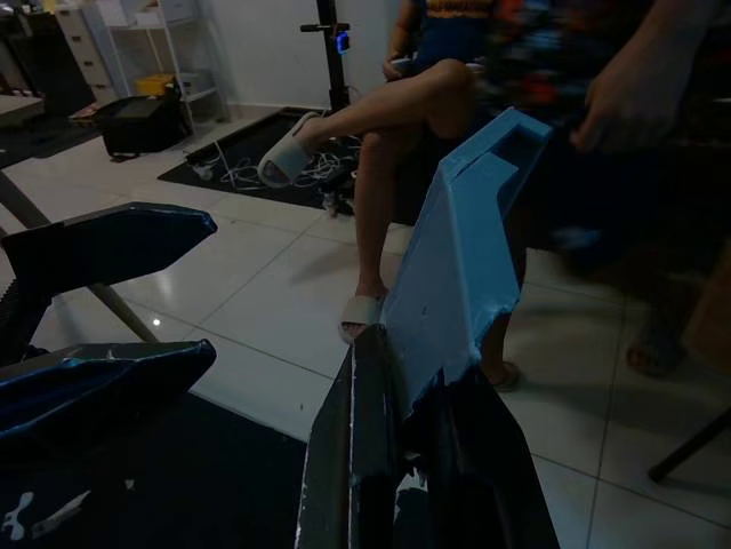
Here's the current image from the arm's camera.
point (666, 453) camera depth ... 91.4cm.
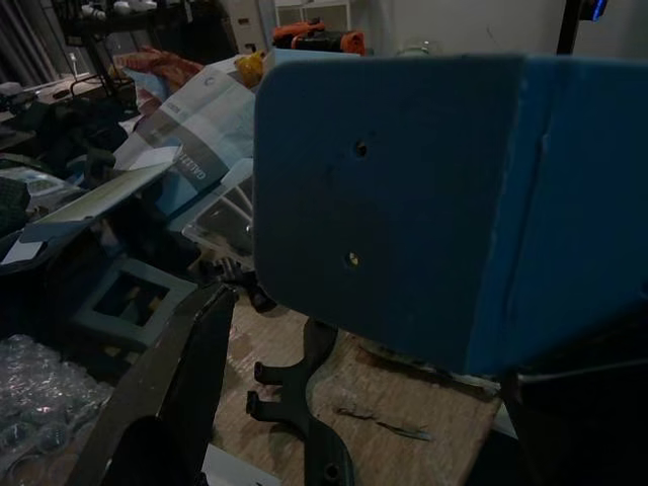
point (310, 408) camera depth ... 19.4cm.
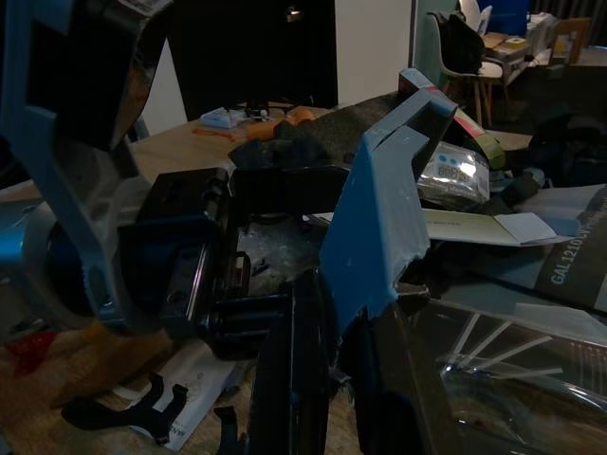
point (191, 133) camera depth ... 68.2cm.
